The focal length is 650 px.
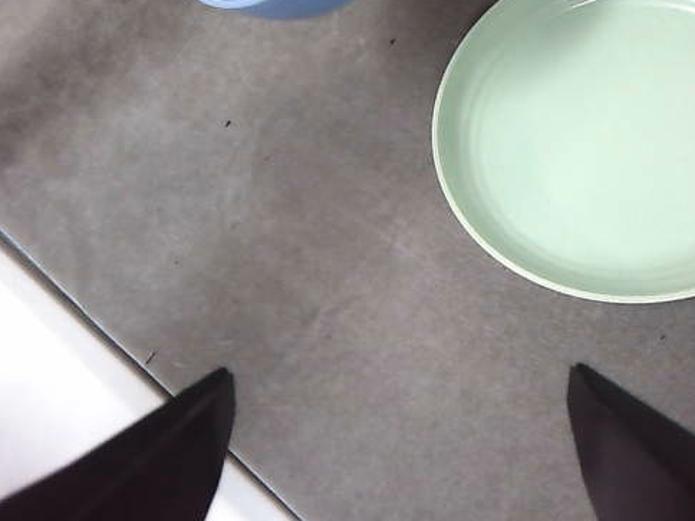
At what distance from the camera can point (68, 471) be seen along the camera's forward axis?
8.9cm

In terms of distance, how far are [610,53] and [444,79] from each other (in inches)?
3.76

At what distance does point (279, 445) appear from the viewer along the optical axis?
1.184ft

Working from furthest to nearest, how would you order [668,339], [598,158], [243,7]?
[598,158], [668,339], [243,7]

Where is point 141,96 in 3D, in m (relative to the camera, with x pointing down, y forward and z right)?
(-0.119, 0.479, -0.148)

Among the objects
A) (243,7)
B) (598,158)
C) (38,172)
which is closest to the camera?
(243,7)

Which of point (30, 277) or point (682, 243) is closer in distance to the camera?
point (682, 243)

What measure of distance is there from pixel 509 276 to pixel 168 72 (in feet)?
0.96

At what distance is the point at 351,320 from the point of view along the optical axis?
36.7 cm

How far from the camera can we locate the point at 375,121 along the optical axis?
15.73 inches

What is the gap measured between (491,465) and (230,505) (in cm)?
14.3

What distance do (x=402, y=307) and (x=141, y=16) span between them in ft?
1.05

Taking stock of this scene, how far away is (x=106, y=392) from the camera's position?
0.41m

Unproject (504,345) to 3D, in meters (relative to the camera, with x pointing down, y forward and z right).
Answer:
(0.044, 0.331, 0.081)

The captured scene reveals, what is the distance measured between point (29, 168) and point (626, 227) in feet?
1.37

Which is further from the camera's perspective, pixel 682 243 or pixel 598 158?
pixel 598 158

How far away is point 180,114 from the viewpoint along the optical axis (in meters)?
0.46

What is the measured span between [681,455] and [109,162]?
17.71 inches

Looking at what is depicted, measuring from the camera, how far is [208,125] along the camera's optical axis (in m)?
0.45

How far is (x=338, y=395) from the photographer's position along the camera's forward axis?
14.05 inches

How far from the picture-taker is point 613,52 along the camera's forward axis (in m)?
0.35

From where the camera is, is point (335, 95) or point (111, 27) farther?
point (111, 27)

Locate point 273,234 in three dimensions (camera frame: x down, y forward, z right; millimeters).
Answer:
(-16, 402, -45)
